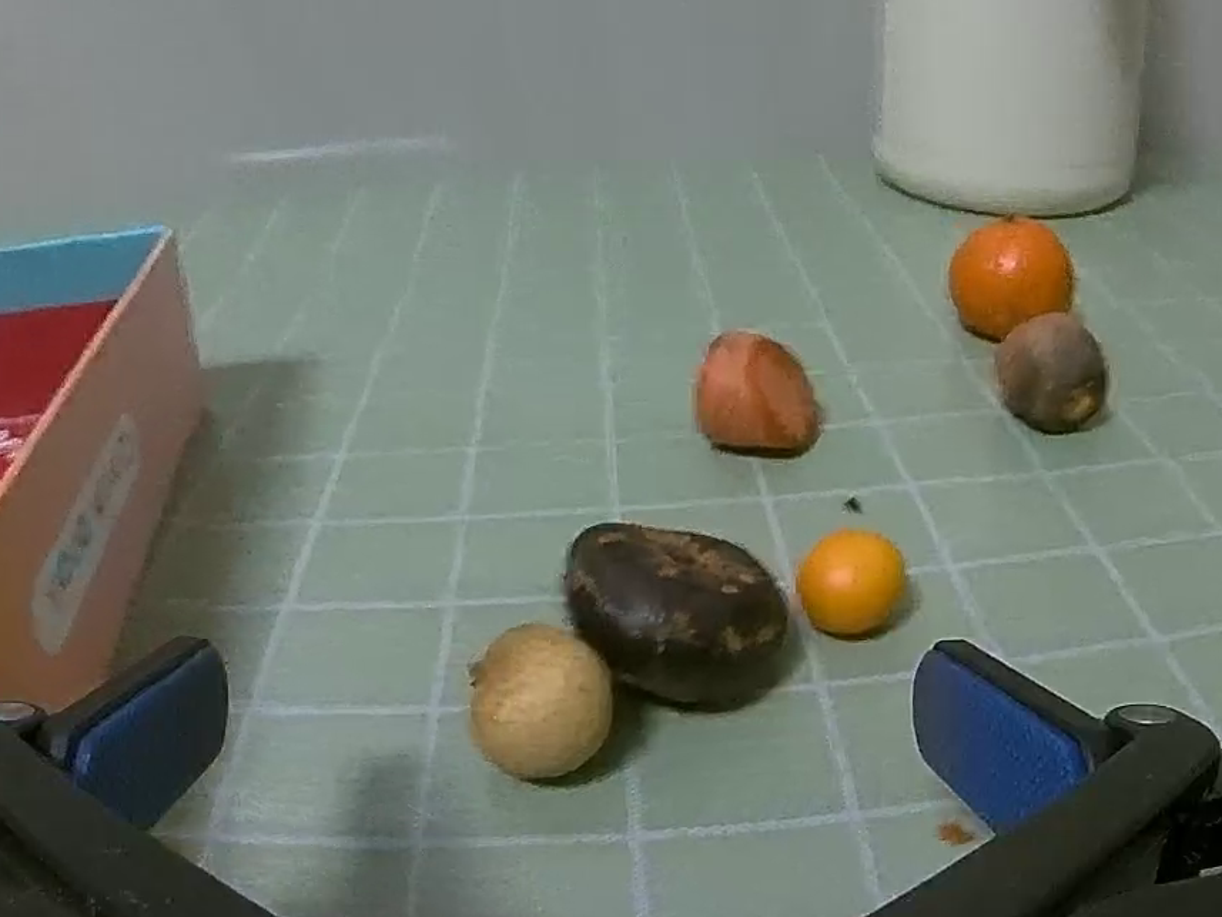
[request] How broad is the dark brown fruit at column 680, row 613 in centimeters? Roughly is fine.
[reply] 4
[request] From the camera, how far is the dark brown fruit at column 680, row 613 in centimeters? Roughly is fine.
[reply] 18
